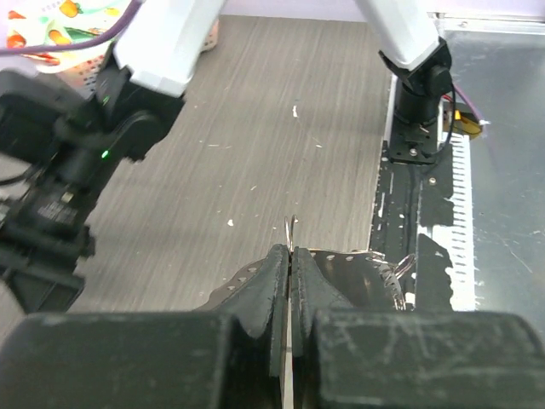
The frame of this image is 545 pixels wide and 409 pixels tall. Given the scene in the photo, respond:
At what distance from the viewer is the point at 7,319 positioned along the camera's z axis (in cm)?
48.0

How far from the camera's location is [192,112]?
2.158 ft

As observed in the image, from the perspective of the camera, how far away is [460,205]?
0.484 m

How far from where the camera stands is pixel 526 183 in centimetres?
49.1

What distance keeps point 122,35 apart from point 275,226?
0.945ft

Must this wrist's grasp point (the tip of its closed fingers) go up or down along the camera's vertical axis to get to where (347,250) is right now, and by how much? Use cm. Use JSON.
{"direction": "down", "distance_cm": 4.0}

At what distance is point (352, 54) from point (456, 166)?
314 millimetres

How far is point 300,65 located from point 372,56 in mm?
138

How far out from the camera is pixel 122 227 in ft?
1.763

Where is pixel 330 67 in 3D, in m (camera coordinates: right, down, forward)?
(0.110, -0.256, 0.683)

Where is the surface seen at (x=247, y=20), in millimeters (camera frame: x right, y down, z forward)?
(-54, -403, 807)

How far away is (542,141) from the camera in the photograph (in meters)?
0.526

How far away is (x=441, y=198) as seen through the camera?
0.494 meters

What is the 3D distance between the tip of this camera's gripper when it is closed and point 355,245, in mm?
343

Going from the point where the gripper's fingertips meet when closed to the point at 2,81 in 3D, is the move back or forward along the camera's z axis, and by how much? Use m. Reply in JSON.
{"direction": "forward", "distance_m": 0.148}

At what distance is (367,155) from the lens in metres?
0.555

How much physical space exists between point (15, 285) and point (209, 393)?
391mm

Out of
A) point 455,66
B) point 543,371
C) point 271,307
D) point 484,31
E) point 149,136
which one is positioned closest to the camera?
point 543,371

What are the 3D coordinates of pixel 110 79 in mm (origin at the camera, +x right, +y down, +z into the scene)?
(-140, -108, 325)

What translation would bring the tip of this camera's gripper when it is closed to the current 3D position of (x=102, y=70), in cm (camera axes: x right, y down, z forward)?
(-16.0, -14.0, 19.2)

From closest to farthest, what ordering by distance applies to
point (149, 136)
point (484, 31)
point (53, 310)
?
point (149, 136) → point (53, 310) → point (484, 31)

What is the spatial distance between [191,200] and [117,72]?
25.3 cm

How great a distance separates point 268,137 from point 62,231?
1.108 feet

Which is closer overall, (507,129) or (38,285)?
(38,285)

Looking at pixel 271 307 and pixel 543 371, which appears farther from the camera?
pixel 271 307

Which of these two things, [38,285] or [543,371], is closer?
[543,371]

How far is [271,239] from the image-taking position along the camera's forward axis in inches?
19.49
